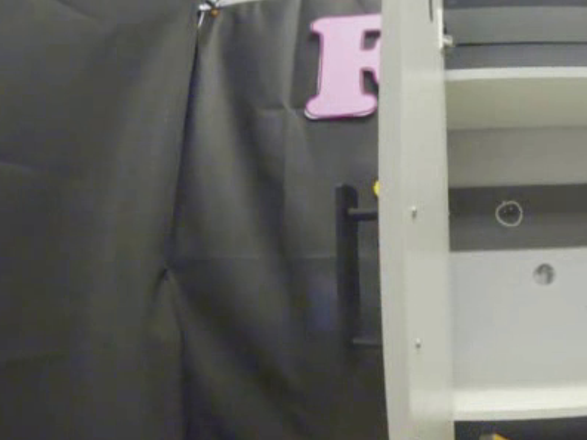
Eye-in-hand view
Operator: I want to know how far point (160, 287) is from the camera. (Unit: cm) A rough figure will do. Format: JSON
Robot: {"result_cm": 64}
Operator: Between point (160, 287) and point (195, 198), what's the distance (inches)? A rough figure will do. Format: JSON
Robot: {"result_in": 6}
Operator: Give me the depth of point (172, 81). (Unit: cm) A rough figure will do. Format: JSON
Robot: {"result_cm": 69}
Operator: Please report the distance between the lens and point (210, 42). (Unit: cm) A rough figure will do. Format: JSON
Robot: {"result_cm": 68}
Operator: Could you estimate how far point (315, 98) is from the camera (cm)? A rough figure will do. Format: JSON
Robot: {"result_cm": 63}
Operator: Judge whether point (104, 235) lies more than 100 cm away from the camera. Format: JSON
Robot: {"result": false}
